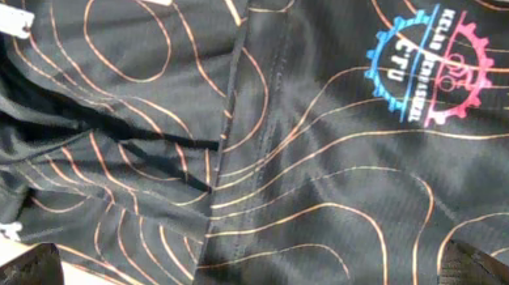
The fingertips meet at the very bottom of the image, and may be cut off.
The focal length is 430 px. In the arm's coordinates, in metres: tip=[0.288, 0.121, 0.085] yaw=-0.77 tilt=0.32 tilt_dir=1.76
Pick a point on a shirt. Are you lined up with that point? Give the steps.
Shirt: at (357, 149)
Spot straight below the gripper: (300, 159)
Error right in the image ~ 0.022 m
Error up in the image ~ 0.006 m
Image right, in the arm's axes = (cos(yaw), sin(yaw)) = (cos(-0.77), sin(-0.77)) = (0.718, -0.696)
Image up, in the arm's axes = (-sin(yaw), cos(yaw)) = (0.696, 0.718)
Move = error right * image right + error up * image up = 0.022 * (0.718, -0.696) + 0.006 * (0.696, 0.718) = (0.020, -0.011) m
Target = tip + move = (0.288, 0.121) + (0.020, -0.011) = (0.308, 0.110) m
Length of the move = sqrt(0.020**2 + (-0.011)**2) = 0.023 m
Lined up (within 0.02 m)? 0.023 >= 0.02, so no
